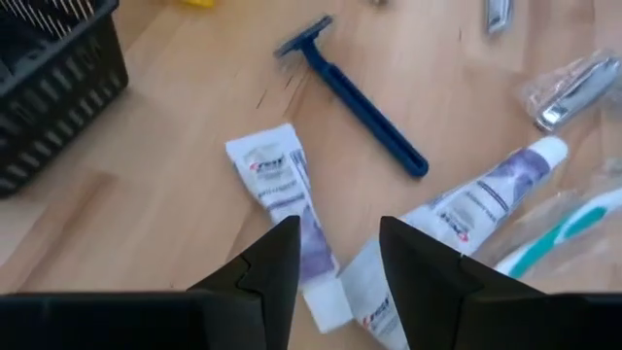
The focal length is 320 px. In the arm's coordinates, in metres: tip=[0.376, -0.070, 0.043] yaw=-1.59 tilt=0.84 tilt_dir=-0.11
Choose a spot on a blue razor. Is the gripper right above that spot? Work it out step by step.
Blue razor: pixel (374, 121)
Going straight down, the gripper lands at: (332, 250)
Gap right in the image ≈ 0.027 m
Gap up in the image ≈ 0.075 m
Image right, in the arm's axes = (cos(yaw), sin(yaw)) = (cos(-1.59), sin(-1.59)) = (-0.019, -1.000)
Image up, in the arm's axes = (-sin(yaw), cos(yaw)) = (1.000, -0.019)
Move = gap right × image right + gap up × image up = 0.027 × (-0.019, -1.000) + 0.075 × (1.000, -0.019) = (0.074, -0.028) m
Target = tip + move = (0.376, -0.070) + (0.074, -0.028) = (0.450, -0.098) m
Distance to move = √(0.074² + (-0.028)²) = 0.079 m
Lined up (within 0.02 m)? 0.079 ≥ 0.02, so no
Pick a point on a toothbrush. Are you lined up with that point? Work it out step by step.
Toothbrush: pixel (588, 215)
Going straight down, the gripper lands at: (332, 250)
Gap right in the image ≈ 0.136 m
Gap up in the image ≈ 0.024 m
Image right, in the arm's axes = (cos(yaw), sin(yaw)) = (cos(-1.59), sin(-1.59)) = (-0.019, -1.000)
Image up, in the arm's axes = (-sin(yaw), cos(yaw)) = (1.000, -0.019)
Move = gap right × image right + gap up × image up = 0.136 × (-0.019, -1.000) + 0.024 × (1.000, -0.019) = (0.021, -0.136) m
Target = tip + move = (0.376, -0.070) + (0.021, -0.136) = (0.397, -0.206) m
Distance to move = √(0.021² + (-0.136)²) = 0.138 m
Lined up (within 0.02 m)? 0.138 ≥ 0.02, so no
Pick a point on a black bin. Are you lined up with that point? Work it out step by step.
Black bin: pixel (63, 74)
Going straight down, the gripper lands at: (332, 250)
Gap right in the image ≈ -0.116 m
Gap up in the image ≈ 0.066 m
Image right, in the arm's axes = (cos(yaw), sin(yaw)) = (cos(-1.59), sin(-1.59)) = (-0.019, -1.000)
Image up, in the arm's axes = (-sin(yaw), cos(yaw)) = (1.000, -0.019)
Move = gap right × image right + gap up × image up = -0.116 × (-0.019, -1.000) + 0.066 × (1.000, -0.019) = (0.068, 0.115) m
Target = tip + move = (0.376, -0.070) + (0.068, 0.115) = (0.444, 0.045) m
Distance to move = √(0.068² + 0.115²) = 0.134 m
Lined up (within 0.02 m)? 0.134 ≥ 0.02, so no
